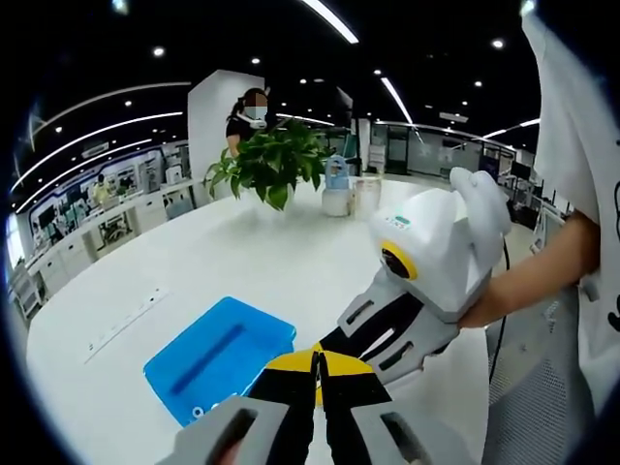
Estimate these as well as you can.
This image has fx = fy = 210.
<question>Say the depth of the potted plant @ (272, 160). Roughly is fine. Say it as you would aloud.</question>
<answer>Forty-eight centimetres.</answer>
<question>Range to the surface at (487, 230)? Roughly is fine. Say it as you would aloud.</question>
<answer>Eight centimetres.</answer>
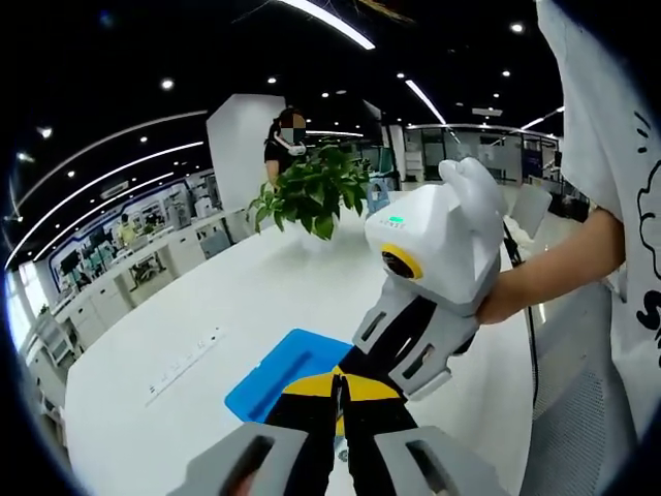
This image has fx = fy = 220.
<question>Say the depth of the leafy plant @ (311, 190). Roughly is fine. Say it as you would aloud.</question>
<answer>Fifty-six centimetres.</answer>
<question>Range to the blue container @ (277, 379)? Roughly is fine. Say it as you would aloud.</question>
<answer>Twenty-nine centimetres.</answer>
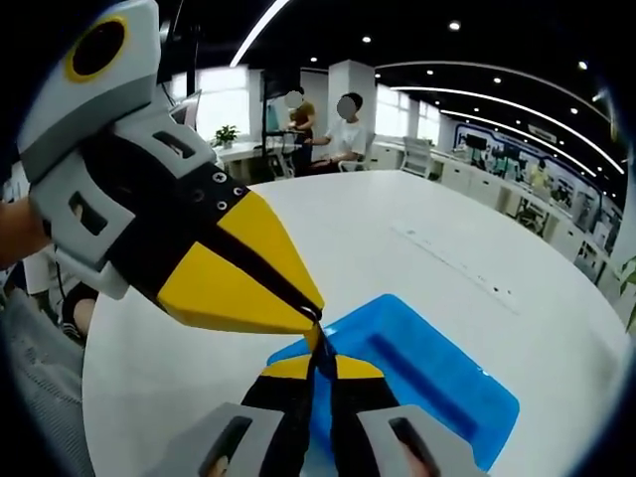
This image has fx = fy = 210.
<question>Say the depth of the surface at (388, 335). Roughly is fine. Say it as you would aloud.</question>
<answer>Nineteen centimetres.</answer>
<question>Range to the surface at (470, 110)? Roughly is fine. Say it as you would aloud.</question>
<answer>Three hundred fifty centimetres.</answer>
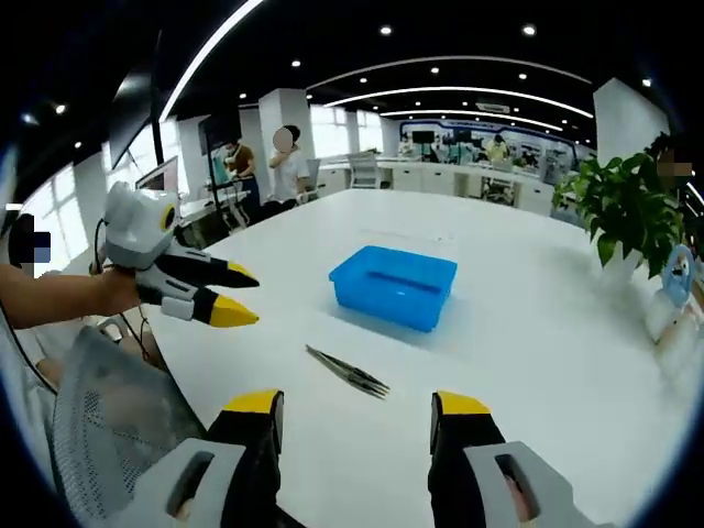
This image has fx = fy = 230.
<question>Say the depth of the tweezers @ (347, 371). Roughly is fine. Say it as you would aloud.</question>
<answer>Twenty-six centimetres.</answer>
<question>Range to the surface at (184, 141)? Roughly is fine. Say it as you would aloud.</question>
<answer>Two hundred sixty-one centimetres.</answer>
